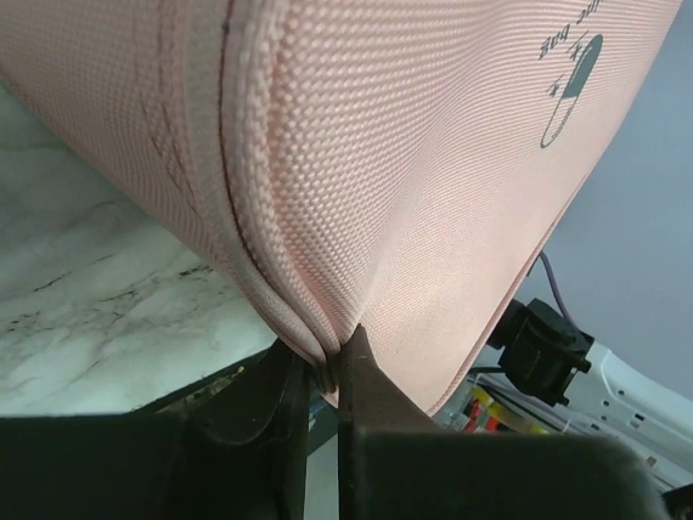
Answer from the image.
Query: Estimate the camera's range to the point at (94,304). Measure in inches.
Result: About 7 in.
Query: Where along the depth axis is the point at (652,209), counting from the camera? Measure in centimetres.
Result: I'd estimate 70 cm.
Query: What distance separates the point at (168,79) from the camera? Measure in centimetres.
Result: It's 7 cm away.
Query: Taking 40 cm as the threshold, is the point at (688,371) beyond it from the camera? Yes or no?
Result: yes
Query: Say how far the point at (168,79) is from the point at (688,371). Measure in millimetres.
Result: Just about 863 mm.
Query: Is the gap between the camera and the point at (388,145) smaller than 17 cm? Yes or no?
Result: yes
